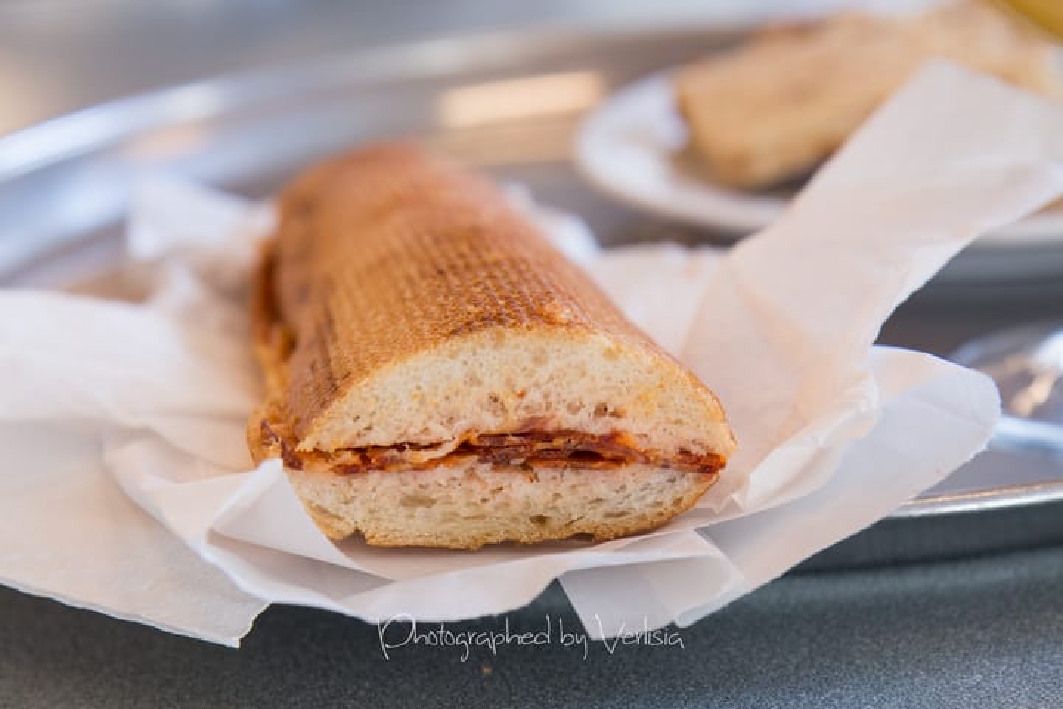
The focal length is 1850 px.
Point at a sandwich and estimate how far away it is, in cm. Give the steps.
Location: (461, 370)
Endpoints: (266, 250), (687, 507)
Apparent size = sqrt((687 - 266)^2 + (507 - 250)^2) = 493 px
True size ≈ 8.3 cm
Depth = focal length * true size / apparent size = 1850 * 8.3 / 493 = 31.1 cm
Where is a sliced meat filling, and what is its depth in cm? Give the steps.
Location: (501, 452)
Endpoints: (266, 439), (718, 457)
Apparent size = sqrt((718 - 266)^2 + (457 - 439)^2) = 452 px
True size ≈ 7.6 cm
Depth = focal length * true size / apparent size = 1850 * 7.6 / 452 = 31.1 cm
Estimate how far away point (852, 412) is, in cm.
31.0
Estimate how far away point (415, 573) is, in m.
0.308
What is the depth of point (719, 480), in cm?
32.0
